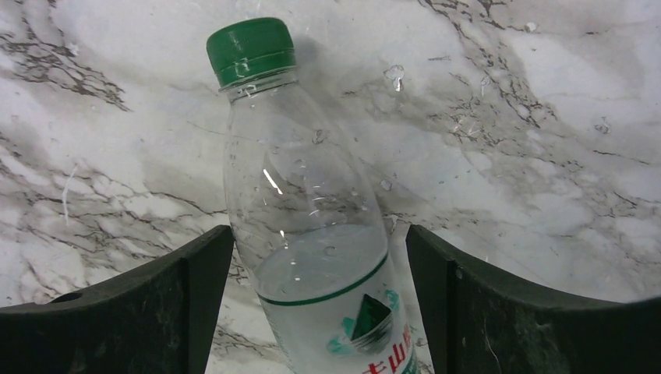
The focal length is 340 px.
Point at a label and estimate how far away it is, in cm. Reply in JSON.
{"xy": [341, 331], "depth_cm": 13.0}
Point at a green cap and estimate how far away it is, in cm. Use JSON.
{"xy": [251, 46], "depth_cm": 12.2}
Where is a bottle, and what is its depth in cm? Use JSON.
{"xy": [304, 212], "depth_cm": 13.1}
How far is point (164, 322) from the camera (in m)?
0.09
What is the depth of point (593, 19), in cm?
14.1
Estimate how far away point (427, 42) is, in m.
0.15
